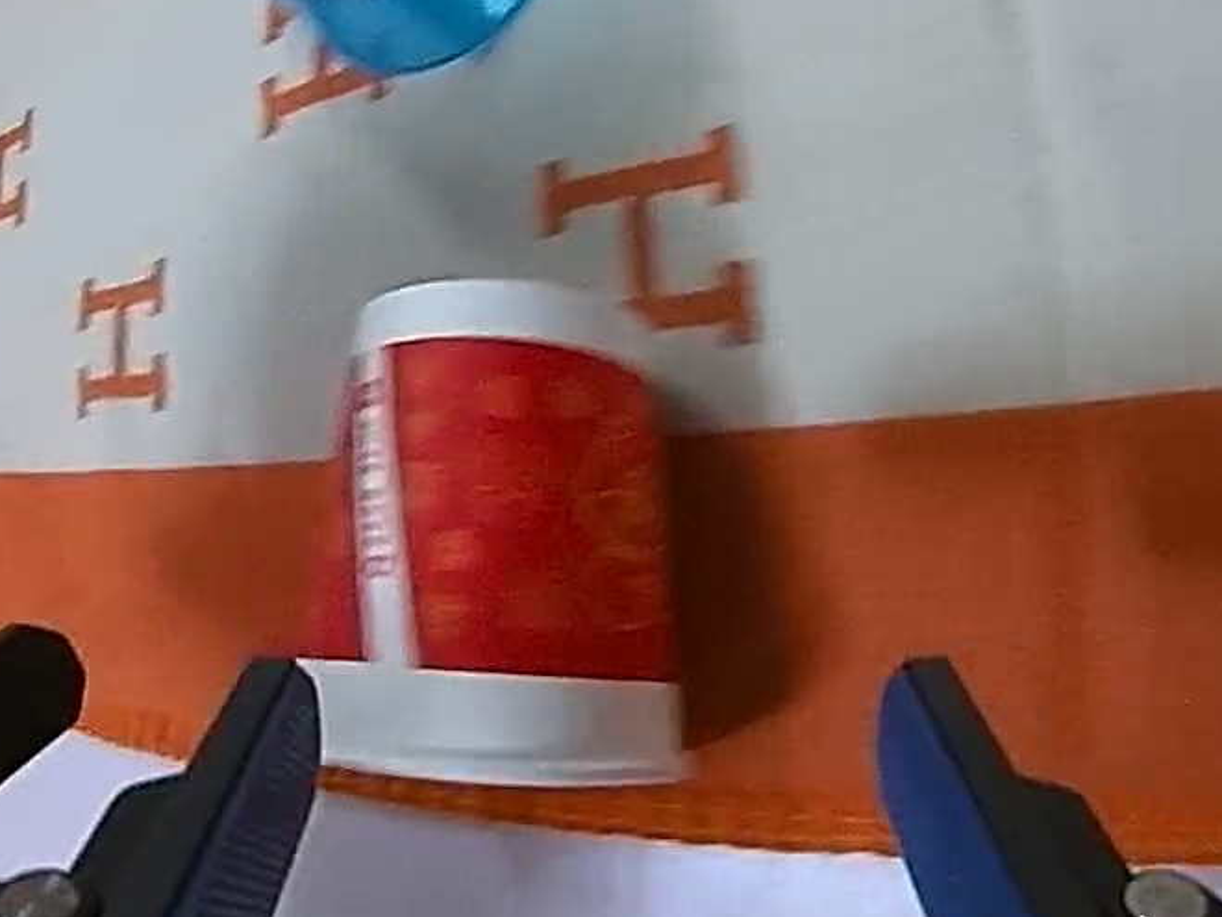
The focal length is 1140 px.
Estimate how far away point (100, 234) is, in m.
0.317
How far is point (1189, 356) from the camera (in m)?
0.161
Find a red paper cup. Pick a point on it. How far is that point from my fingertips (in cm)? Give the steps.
Where the fingertips would meet: pixel (605, 692), depth ≈ 12.9 cm
Red paper cup: pixel (495, 590), depth ≈ 15.9 cm
Forward = object depth − fingertip depth = 15.9 − 12.9 = 3.0 cm
Right of the fingertips ≈ -1.5 cm
Down from the fingertips ≈ -0.7 cm
Distance = √(forward² + right² + down²) = √(3.0² + (-1.5)² + (-0.7)²) = 3.4 cm
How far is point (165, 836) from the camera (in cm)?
8.6
